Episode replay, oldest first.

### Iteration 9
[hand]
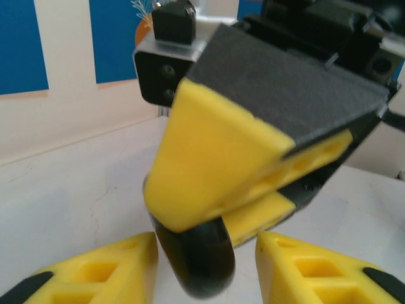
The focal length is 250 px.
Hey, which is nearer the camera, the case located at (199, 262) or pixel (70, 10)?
The case located at (199, 262)
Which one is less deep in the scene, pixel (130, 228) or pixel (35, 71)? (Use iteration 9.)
Pixel (130, 228)
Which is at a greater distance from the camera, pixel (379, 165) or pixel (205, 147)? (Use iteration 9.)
Pixel (379, 165)

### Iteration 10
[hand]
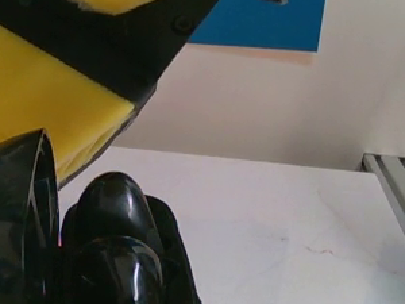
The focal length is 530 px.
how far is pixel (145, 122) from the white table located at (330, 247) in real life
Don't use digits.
Three hundred twenty-five millimetres
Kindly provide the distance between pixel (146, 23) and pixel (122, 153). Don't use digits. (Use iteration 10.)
Five hundred fourteen millimetres
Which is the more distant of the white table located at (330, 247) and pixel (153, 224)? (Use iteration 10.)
The white table located at (330, 247)
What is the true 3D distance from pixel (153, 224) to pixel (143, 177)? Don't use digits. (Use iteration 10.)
Five hundred seven millimetres
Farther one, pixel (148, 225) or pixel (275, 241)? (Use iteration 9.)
Pixel (148, 225)
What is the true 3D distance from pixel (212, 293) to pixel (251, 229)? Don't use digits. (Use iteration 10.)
One hundred ten millimetres
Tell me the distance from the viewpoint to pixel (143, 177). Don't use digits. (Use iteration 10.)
Five hundred ninety-one millimetres
